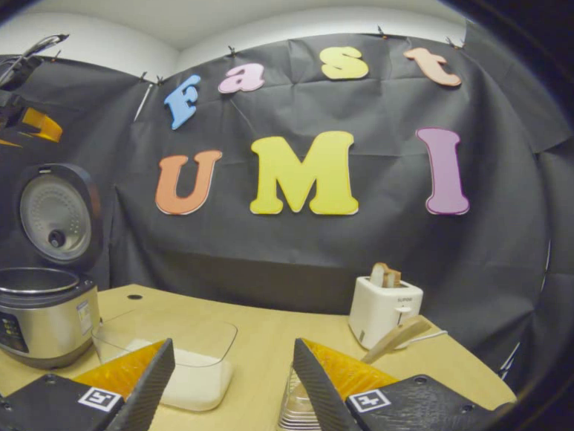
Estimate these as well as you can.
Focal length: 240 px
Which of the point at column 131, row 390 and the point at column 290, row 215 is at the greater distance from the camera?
point at column 290, row 215

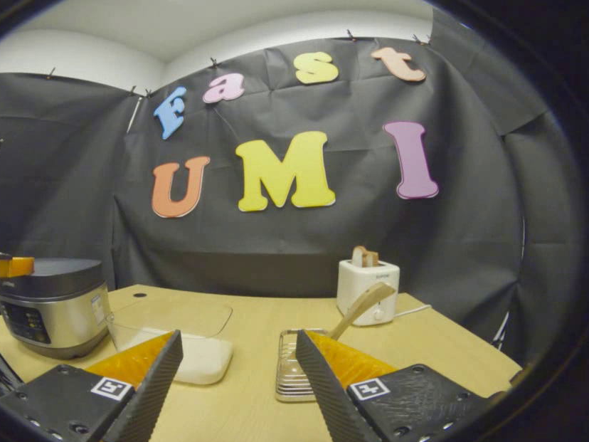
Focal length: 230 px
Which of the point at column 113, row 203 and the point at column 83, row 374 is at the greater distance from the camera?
point at column 113, row 203

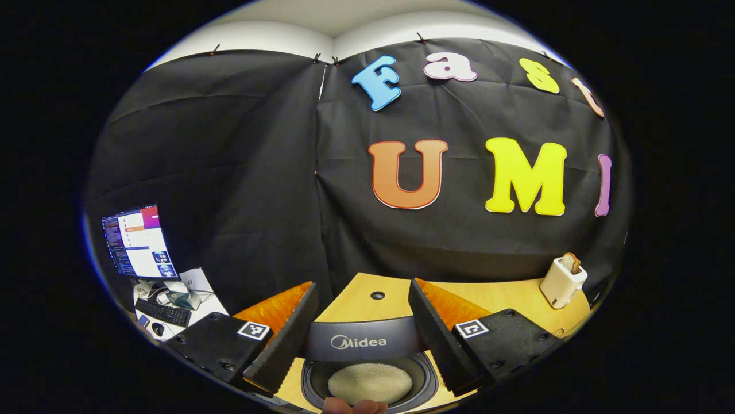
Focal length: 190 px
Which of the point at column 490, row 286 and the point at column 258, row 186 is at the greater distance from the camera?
point at column 258, row 186

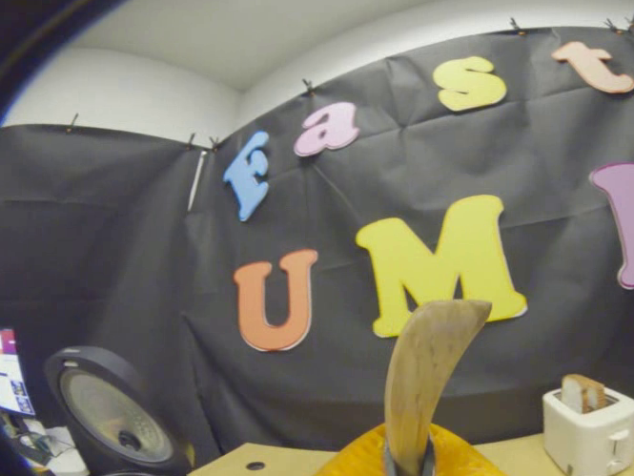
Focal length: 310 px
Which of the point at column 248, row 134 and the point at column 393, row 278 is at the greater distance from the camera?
point at column 248, row 134

